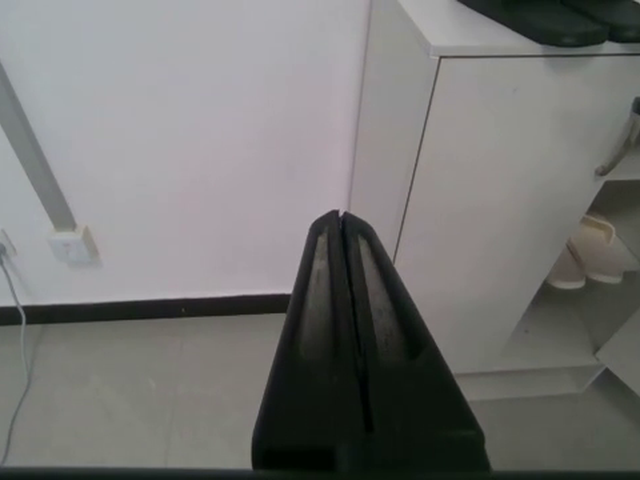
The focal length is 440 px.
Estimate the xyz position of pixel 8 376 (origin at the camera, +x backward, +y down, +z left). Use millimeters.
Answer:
(-779, 255, 581)

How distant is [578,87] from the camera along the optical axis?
1.236ft

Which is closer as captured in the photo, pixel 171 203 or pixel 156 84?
pixel 156 84

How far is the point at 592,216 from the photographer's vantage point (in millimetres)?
738

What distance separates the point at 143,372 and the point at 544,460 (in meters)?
0.738

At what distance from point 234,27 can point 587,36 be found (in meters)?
0.385

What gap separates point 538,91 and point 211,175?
46.1 cm

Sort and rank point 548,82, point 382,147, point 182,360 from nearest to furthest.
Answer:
point 548,82 < point 382,147 < point 182,360

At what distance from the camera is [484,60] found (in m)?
0.346

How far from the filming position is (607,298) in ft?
2.384

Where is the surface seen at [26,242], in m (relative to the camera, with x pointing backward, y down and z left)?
(-0.712, 0.003, 0.498)

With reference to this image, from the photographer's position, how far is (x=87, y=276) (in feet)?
2.560

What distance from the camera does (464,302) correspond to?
57.9 centimetres

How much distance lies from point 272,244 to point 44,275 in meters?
0.419

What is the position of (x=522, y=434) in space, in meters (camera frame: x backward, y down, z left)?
(-0.790, 0.352, -0.365)

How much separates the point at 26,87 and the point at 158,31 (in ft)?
0.636

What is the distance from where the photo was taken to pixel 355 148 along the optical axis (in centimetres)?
66.4

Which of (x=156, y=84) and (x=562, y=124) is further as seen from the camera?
(x=156, y=84)

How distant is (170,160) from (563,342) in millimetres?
730

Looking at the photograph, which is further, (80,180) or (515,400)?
(515,400)

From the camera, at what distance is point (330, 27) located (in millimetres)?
549

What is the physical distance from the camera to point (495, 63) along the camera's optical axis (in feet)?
1.146

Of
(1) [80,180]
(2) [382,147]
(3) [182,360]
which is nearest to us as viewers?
(2) [382,147]
